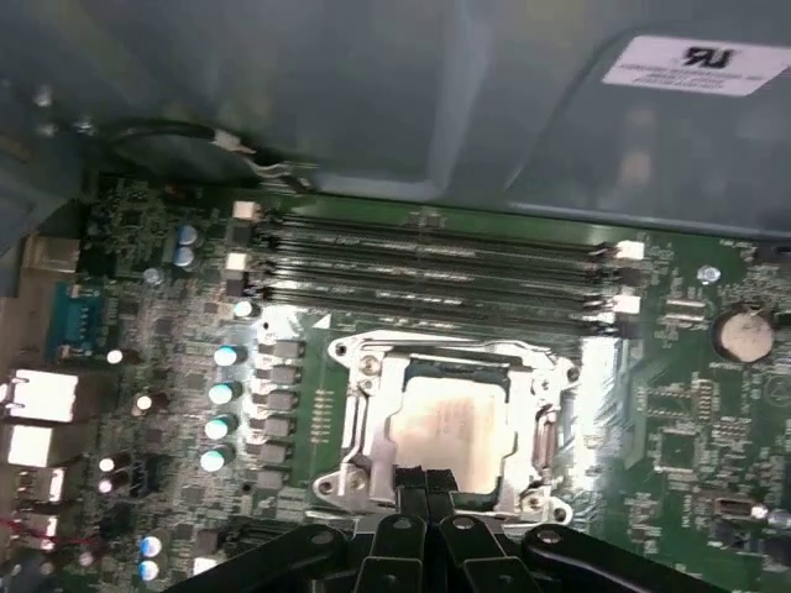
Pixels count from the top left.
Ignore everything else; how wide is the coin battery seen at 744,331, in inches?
Roughly 0.9 in
